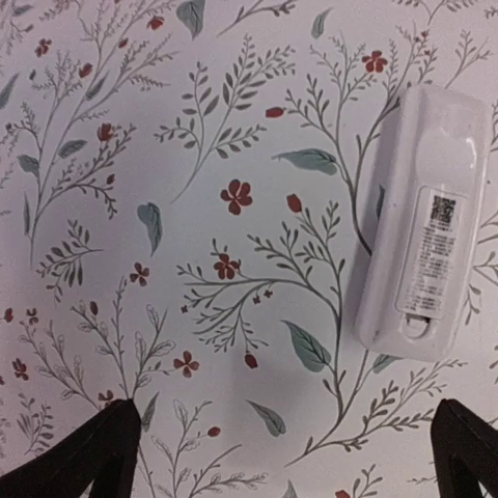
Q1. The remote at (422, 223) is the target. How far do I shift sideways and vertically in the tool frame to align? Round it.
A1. right 6 cm, then up 3 cm

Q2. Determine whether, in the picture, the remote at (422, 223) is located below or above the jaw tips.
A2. above

